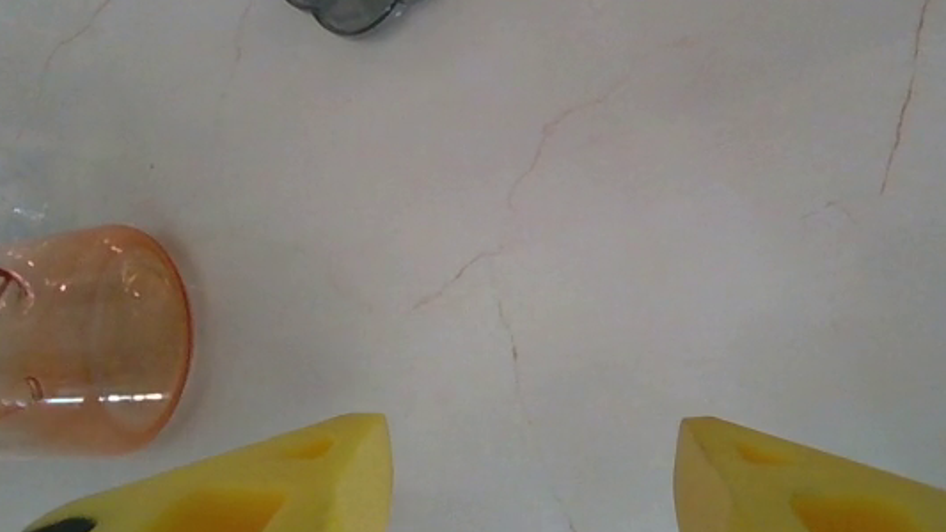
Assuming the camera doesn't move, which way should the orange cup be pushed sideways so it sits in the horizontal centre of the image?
right
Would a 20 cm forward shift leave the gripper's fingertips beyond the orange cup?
yes
